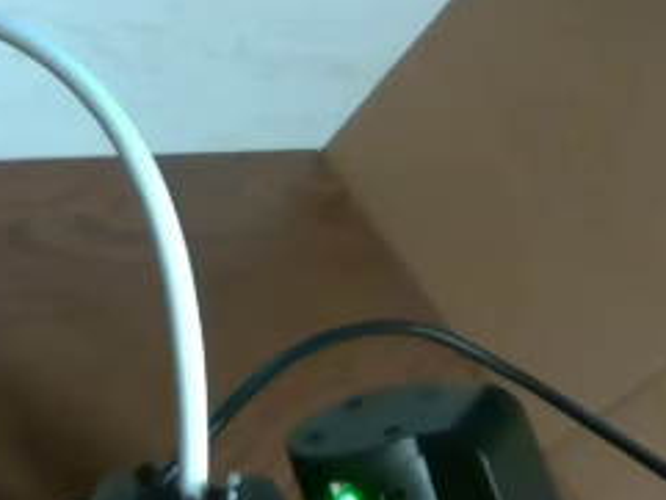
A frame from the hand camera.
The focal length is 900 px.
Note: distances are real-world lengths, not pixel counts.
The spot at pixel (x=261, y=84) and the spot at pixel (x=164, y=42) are 16.4 cm apart.
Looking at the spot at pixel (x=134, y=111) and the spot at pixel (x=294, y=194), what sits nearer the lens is the spot at pixel (x=134, y=111).
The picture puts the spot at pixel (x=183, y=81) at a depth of 80.3 cm.
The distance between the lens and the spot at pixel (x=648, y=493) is 90.3 cm.
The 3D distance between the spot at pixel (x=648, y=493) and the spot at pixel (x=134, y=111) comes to 59.6 cm.
